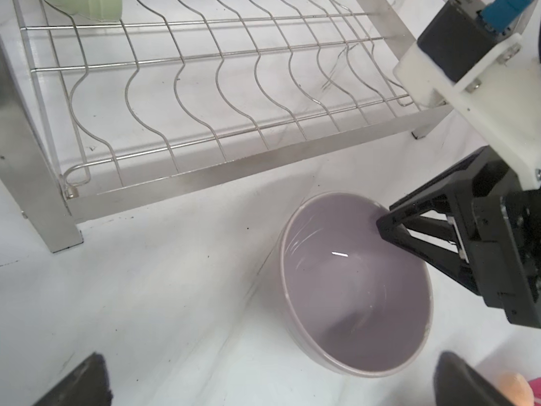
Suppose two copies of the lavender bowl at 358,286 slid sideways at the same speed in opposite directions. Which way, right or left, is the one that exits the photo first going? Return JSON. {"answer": "right"}
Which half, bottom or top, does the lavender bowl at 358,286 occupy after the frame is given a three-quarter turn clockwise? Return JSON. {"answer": "top"}
